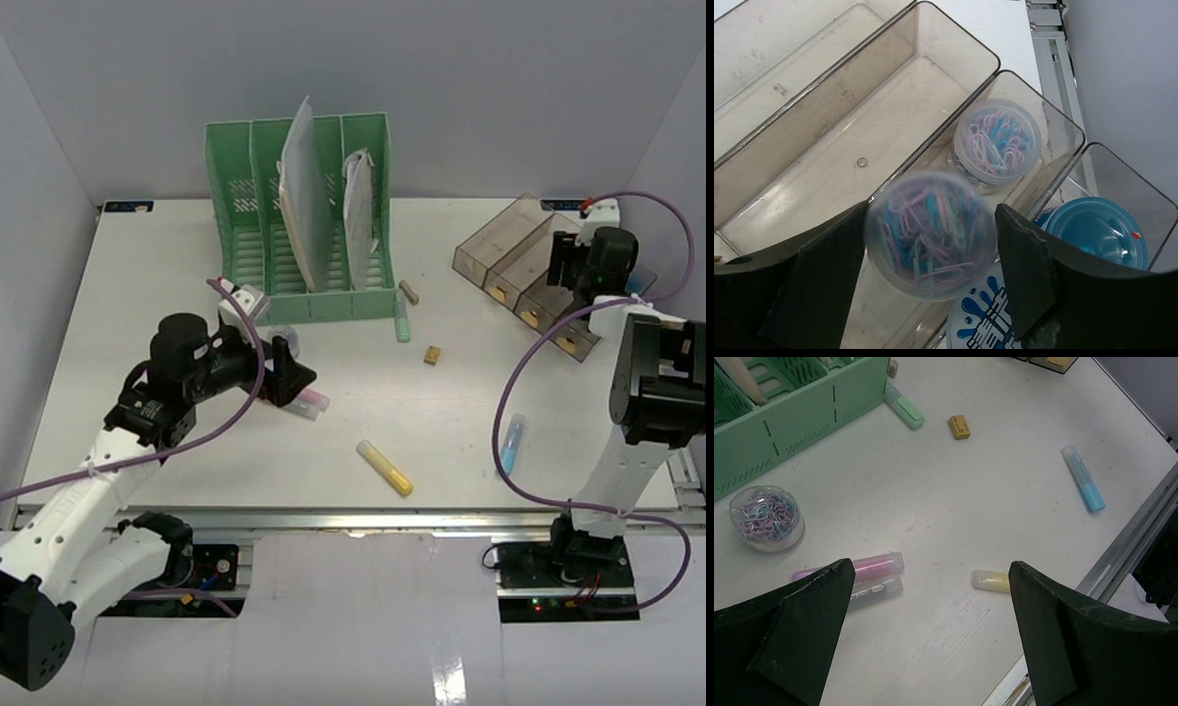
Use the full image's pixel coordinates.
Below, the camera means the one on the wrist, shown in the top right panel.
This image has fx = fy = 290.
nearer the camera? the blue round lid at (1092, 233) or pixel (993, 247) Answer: pixel (993, 247)
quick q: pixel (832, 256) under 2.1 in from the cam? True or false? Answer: false
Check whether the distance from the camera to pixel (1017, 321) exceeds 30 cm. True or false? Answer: false
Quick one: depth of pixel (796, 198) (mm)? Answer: 222 mm
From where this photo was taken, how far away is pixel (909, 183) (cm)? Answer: 14.3 cm
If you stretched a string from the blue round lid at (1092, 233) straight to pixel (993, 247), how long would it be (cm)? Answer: 7.2 cm
